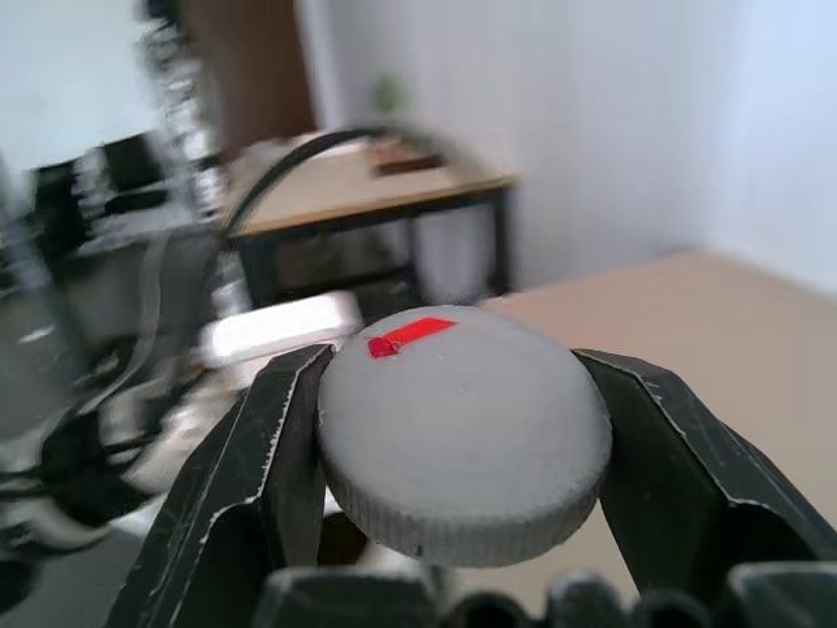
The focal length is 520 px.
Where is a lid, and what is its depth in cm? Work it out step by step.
Pixel: (471, 445)
Endpoints: (319, 388), (599, 484)
Size in pixels = √((599 − 319)² + (484 − 388)²) = 296 px
Real size ≈ 4.6 cm
Depth = focal length × real size ÷ size in pixels = 520 × 4.6 ÷ 296 = 8.1 cm
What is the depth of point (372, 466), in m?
0.073
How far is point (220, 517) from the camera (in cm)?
5.9
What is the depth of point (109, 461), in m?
0.279
